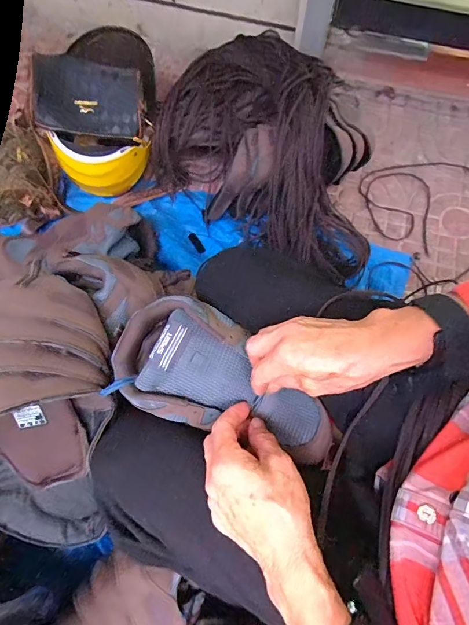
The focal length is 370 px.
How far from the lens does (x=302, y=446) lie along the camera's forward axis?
14.00 inches

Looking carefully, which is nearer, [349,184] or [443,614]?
[443,614]

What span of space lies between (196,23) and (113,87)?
431mm

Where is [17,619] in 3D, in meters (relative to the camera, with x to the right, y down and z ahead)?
(-0.284, 0.402, 0.482)

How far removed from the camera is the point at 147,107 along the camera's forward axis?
30.81 inches

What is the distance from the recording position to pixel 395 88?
1.026 metres

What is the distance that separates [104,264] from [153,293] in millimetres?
65

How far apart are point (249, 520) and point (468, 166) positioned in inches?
41.52

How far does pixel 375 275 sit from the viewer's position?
0.840 metres

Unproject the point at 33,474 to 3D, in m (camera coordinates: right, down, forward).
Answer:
(-0.222, 0.179, 0.407)

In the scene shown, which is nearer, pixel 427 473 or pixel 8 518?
pixel 427 473

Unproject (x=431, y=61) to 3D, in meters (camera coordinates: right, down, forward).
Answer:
(0.569, -0.726, 1.066)

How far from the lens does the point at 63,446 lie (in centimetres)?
39.8

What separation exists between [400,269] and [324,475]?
627 millimetres

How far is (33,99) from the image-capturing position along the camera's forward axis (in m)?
0.736

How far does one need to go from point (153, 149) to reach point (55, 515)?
73.1cm

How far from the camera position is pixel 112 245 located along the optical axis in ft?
2.344

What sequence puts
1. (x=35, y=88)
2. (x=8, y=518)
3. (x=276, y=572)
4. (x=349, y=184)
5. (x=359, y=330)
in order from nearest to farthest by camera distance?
1. (x=276, y=572)
2. (x=359, y=330)
3. (x=8, y=518)
4. (x=35, y=88)
5. (x=349, y=184)

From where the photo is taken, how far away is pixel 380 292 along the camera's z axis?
0.804 m

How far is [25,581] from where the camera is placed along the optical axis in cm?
58.4

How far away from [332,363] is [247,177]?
1.995 feet

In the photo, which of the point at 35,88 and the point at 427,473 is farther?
the point at 35,88

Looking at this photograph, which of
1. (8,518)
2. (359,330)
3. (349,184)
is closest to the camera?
(359,330)
